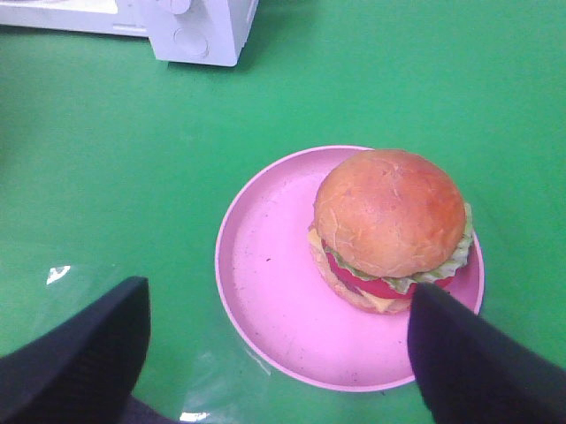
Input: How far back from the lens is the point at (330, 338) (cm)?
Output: 35.2cm.
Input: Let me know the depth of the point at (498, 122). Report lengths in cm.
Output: I'd estimate 45.0cm.
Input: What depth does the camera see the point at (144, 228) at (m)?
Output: Around 0.411m.
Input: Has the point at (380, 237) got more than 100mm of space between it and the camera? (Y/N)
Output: Y
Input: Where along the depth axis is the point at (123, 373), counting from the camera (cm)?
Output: 10.1cm from the camera.
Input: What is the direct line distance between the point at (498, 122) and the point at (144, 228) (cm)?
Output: About 36.3cm, straight-line.
